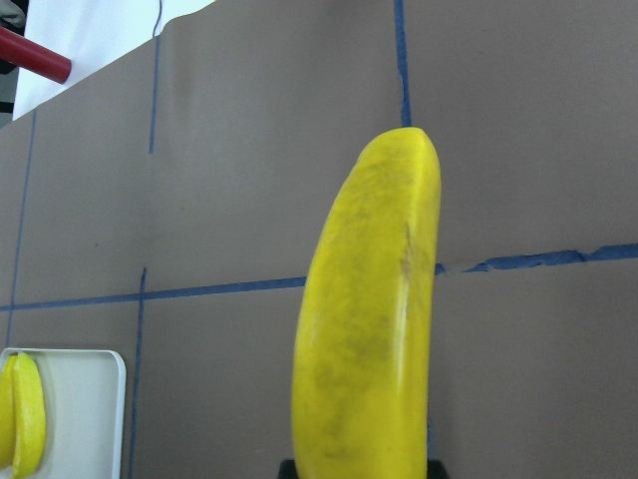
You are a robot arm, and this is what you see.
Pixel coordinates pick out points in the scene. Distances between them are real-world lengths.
Measured point to point, the spot at (117, 382) and the spot at (317, 179) are 400 mm apart.
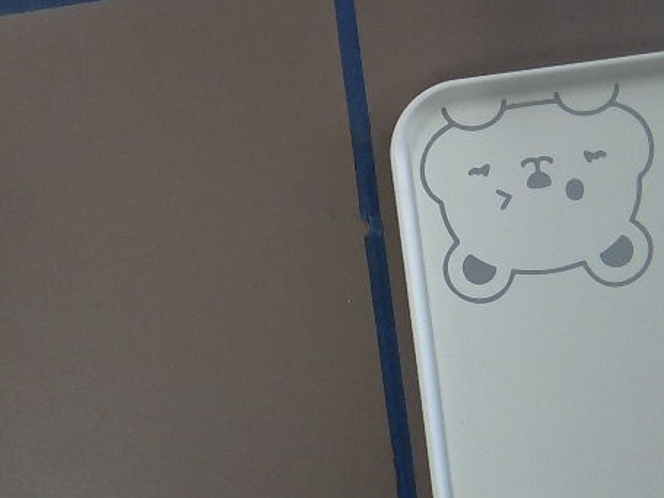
Measured point to point, the spot at (83, 156) and the spot at (391, 378) are 195 mm apart.
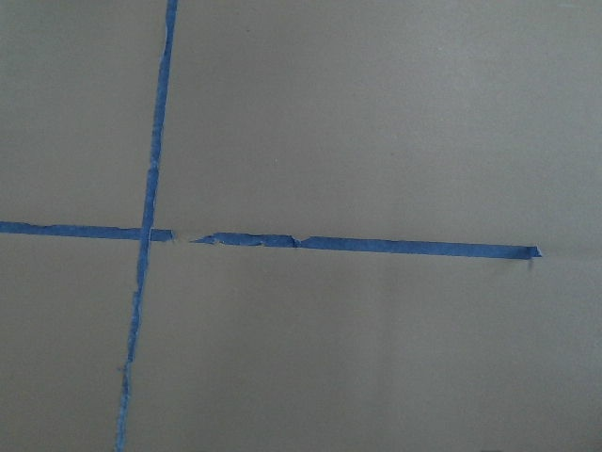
Measured point to point, the spot at (134, 317) and the spot at (255, 360) are 107 mm apart.
